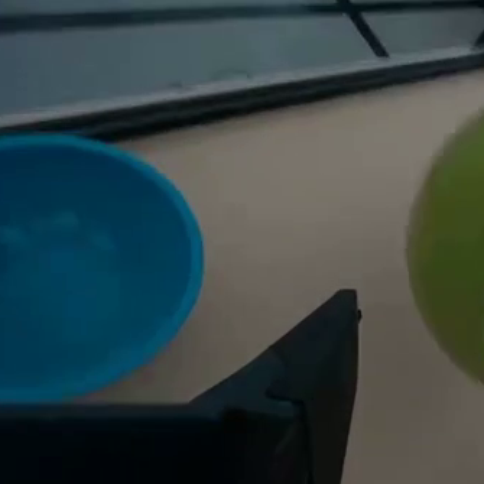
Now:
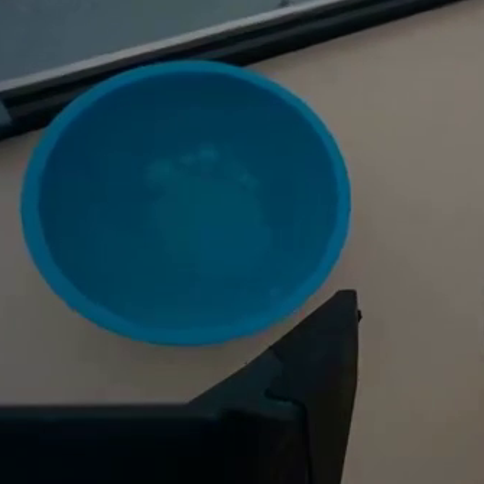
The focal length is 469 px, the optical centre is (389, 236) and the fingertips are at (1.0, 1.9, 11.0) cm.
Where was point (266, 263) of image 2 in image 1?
[117, 323]
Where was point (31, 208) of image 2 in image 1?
out of view
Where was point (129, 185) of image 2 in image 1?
out of view
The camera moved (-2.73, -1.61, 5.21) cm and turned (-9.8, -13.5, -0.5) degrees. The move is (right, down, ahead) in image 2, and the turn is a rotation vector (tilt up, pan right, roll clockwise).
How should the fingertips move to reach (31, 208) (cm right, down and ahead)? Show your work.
Same point in image 1: out of view, so can't triangulate
Estimated depth ≈ 21.2 cm
Right of the camera ≈ -16.4 cm
Down from the camera ≈ -1.3 cm
From the fingertips = (right, down, depth) - fingertips = (-16.4, -1.3, 21.2) - (1.0, 1.9, 11.0) = (-17.4, -3.2, 10.2) cm
Is that point where the fingertips would close? no
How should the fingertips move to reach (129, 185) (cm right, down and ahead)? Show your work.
Same point in image 1: out of view, so can't triangulate
Estimated depth ≈ 27.4 cm
Right of the camera = (x - centre x) * depth / focal length = (129 - 389) * 27.4 / 469 = -15.2 cm
Down from the camera = (y - centre y) * depth / focal length = (185 - 236) * 27.4 / 469 = -3.0 cm
From the fingertips = (right, down, depth) - fingertips = (-15.2, -3.0, 27.4) - (1.0, 1.9, 11.0) = (-16.2, -4.9, 16.4) cm
Is that point where the fingertips would close? no
